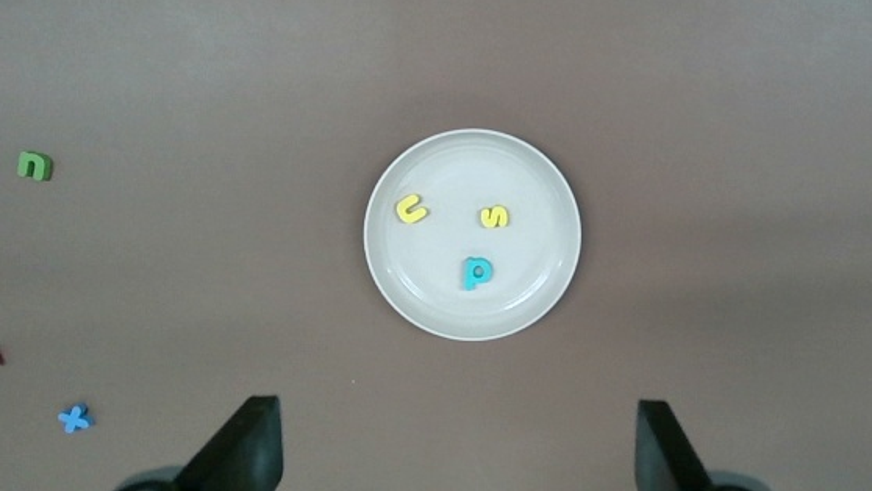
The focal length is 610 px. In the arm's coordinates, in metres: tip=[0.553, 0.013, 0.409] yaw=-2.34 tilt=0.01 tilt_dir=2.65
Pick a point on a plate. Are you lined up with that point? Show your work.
Plate: pixel (474, 215)
Going straight down, the gripper lands at: (486, 201)
Offset right in the image ≈ -0.012 m
Offset up in the image ≈ -0.013 m
Image right, in the arm's axes = (cos(yaw), sin(yaw)) = (cos(-2.34), sin(-2.34)) = (-0.696, -0.718)
Image up, in the arm's axes = (-sin(yaw), cos(yaw)) = (0.718, -0.696)
Move = offset right × image right + offset up × image up = -0.012 × (-0.696, -0.718) + (-0.013) × (0.718, -0.696) = (-0.001, 0.018) m
New position = tip + move = (0.553, 0.013) + (-0.001, 0.018) = (0.552, 0.031) m
Length of the move = √((-0.001)² + 0.018²) = 0.018 m
Lined up (within 0.02 m)? 0.018 < 0.02, so yes
